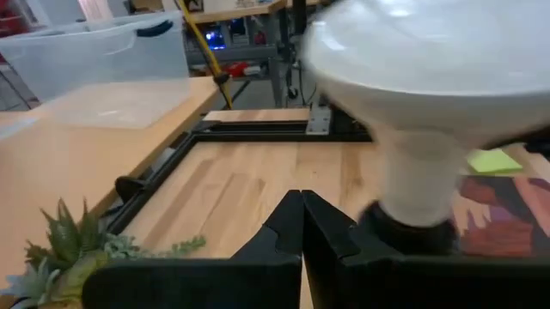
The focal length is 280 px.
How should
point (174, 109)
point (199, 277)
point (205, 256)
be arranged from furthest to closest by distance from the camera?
point (174, 109)
point (205, 256)
point (199, 277)

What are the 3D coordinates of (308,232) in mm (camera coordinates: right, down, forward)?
(10, 23, 84)

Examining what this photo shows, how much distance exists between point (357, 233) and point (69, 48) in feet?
2.635

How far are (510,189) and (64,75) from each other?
38.17 inches

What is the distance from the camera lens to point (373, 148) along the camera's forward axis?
601mm

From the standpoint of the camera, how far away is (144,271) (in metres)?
0.034

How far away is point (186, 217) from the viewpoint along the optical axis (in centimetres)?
47.9

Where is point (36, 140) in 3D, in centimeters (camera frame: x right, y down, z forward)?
(-68.6, -4.3, 78.4)

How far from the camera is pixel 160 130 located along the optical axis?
2.443ft

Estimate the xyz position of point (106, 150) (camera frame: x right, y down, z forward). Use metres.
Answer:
(-0.418, -0.012, 0.676)

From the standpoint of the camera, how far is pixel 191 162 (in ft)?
2.067

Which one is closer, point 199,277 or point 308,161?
point 199,277

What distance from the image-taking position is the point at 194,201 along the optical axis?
20.17 inches

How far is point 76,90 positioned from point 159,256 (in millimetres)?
569

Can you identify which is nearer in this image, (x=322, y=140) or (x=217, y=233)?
(x=217, y=233)

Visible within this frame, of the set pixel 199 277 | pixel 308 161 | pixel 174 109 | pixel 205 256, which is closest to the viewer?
pixel 199 277

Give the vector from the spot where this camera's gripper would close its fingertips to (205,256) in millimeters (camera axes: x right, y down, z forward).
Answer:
(-113, 128, 293)

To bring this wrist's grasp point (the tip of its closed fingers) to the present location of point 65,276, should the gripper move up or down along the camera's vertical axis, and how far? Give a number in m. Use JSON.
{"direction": "down", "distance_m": 0.117}

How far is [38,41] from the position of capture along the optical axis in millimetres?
645

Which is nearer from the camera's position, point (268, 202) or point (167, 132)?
point (268, 202)

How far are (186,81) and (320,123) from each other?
1.497ft

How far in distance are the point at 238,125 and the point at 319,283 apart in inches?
25.74

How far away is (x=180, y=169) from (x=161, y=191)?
76 millimetres

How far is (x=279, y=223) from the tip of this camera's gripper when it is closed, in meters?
0.036

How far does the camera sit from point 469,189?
437mm

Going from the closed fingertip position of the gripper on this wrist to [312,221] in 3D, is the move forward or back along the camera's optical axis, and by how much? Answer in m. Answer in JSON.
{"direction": "back", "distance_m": 0.029}

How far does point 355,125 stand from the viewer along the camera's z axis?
630mm
